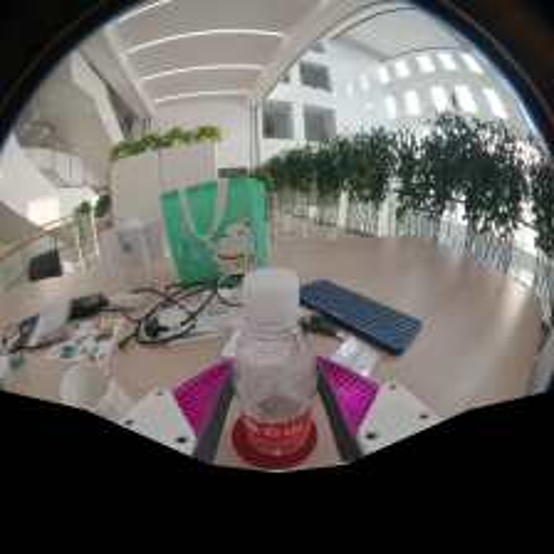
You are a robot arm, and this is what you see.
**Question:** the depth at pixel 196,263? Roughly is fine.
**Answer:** 20 in

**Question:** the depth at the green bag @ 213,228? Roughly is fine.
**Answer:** 19 in

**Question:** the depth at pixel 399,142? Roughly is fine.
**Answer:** 67 in

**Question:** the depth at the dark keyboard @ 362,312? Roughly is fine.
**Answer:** 14 in

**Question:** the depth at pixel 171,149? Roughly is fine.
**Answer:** 83 in

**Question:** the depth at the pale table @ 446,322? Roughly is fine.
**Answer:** 12 in

